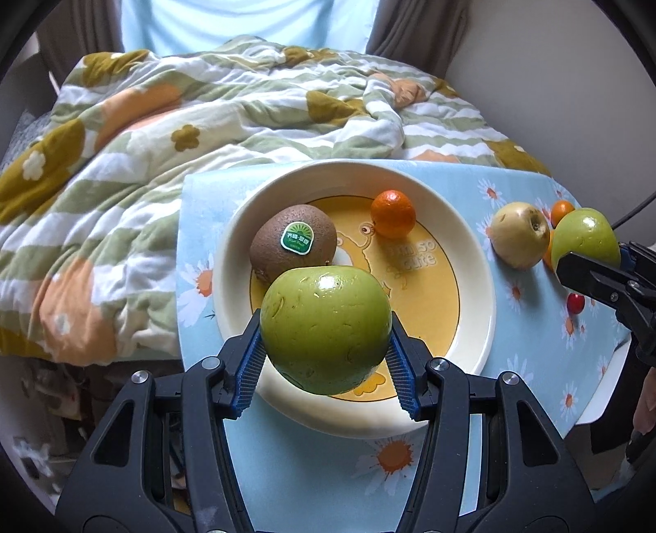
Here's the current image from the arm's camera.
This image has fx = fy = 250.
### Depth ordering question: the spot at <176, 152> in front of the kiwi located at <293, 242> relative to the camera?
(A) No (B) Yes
A

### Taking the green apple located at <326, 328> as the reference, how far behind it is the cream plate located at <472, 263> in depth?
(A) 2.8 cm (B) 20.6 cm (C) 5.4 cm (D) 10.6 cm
D

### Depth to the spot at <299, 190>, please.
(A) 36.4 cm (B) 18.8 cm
B

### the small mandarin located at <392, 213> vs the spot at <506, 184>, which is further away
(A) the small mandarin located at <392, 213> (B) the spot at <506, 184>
B

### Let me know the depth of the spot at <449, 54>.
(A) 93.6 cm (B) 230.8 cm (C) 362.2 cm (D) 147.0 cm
A

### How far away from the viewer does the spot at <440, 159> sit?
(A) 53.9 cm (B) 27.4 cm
A

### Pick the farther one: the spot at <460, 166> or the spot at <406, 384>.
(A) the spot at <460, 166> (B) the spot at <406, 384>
A

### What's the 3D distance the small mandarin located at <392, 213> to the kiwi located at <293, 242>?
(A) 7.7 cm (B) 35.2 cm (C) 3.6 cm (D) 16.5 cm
A

